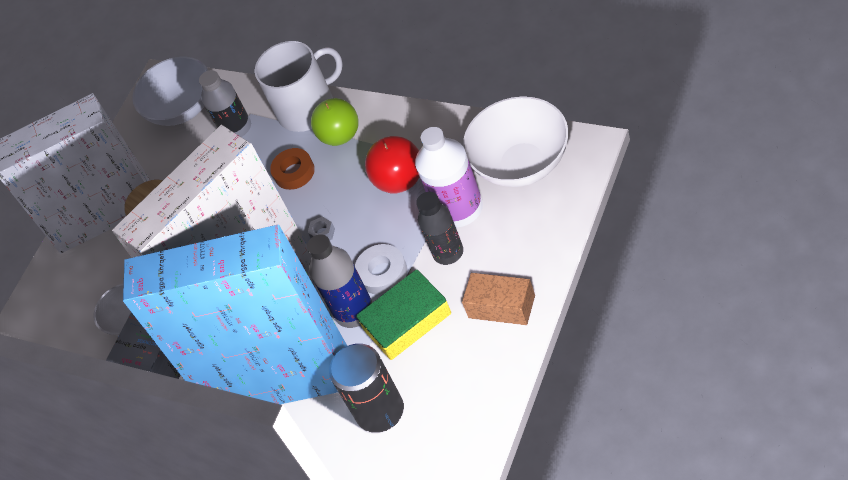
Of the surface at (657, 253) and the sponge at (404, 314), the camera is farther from the surface at (657, 253).
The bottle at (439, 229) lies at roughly 185 cm from the camera.
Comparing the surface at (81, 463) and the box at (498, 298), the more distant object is the box at (498, 298).
